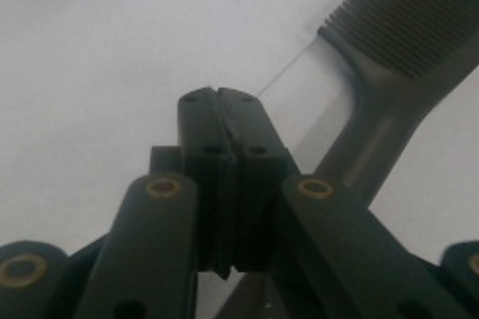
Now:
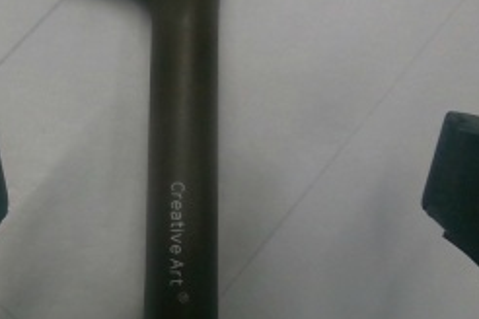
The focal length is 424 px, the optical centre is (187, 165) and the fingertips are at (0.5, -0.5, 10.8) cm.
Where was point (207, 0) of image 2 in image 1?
[409, 121]
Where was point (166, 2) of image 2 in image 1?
[377, 99]
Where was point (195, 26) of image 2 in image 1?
[390, 130]
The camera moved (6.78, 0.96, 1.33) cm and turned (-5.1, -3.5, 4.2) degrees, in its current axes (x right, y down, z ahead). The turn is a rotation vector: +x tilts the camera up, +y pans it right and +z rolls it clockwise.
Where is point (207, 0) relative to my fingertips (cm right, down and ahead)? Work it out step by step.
Same point in image 1: (409, 121)
Lens distortion: small
With the camera's turn undone = (409, 121) rotated by (5.1, 3.5, -4.2) degrees = (441, 62)
Shift in x = 441 - 207 = 234 px
Pixels from centre = 441 - 187 = 254 px
Depth = (focal length × move right - pixels from centre × move ahead) / shift = (424 × 6.78 - 254 × 1.33) / 234 = (2874.72 - 337.82) / 234 = 2536.9 / 234 = 10.8 cm
Right of the camera = (x - centre x) × depth / focal length = (207 - 187) × 10.8 / 424 = 0.5 cm
Down from the camera = (y - centre y) × depth / focal length = (0 - 165) × 10.8 / 424 = -4.2 cm
From the fingertips = (right, down, depth) - fingertips = (0.5, -4.2, 10.8) - (0.5, -0.5, 10.8) = (0.0, -3.7, 0.0) cm
Between the fingers? no
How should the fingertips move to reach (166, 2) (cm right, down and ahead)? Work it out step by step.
Same point in image 1: (377, 99)
Lens distortion: small
With the camera's turn undone = (377, 99) rotated by (5.1, 3.5, -4.2) degrees = (406, 42)
Shift in x = 406 - 166 = 240 px
Pixels from centre = 406 - 187 = 219 px
Depth = (focal length × move right - pixels from centre × move ahead) / shift = (424 × 6.78 - 219 × 1.33) / 240 = (2874.72 - 291.27) / 240 = 2583.45 / 240 = 10.8 cm
Right of the camera = (x - centre x) × depth / focal length = (166 - 187) × 10.8 / 424 = -0.5 cm
Down from the camera = (y - centre y) × depth / focal length = (2 - 165) × 10.8 / 424 = -4.2 cm
From the fingertips = (right, down, depth) - fingertips = (-0.5, -4.2, 10.8) - (0.5, -0.5, 10.8) = (-1.0, -3.7, 0.0) cm
Between the fingers? no
